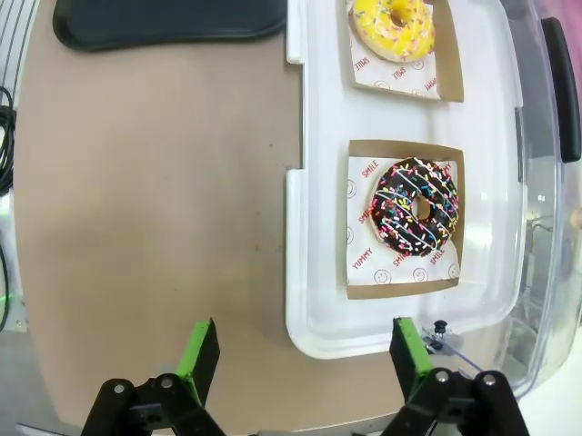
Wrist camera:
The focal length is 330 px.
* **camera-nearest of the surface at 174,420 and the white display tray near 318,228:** the surface at 174,420
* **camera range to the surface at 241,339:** 29 cm
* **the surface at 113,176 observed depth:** 27 cm
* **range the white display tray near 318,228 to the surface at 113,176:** 19 cm
